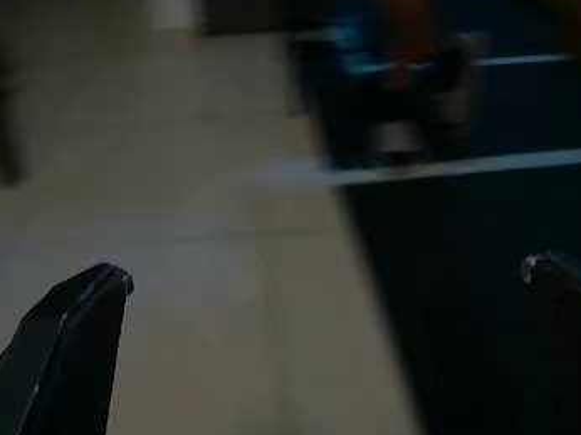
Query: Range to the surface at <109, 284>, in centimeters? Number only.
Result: 10.4
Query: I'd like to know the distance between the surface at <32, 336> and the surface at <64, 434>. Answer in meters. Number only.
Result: 0.012
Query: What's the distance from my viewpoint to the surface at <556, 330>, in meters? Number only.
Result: 0.101
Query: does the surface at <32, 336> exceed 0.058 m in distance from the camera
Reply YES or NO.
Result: YES.
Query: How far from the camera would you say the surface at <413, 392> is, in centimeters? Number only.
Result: 107.0
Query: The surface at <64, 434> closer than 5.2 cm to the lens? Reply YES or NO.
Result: NO.
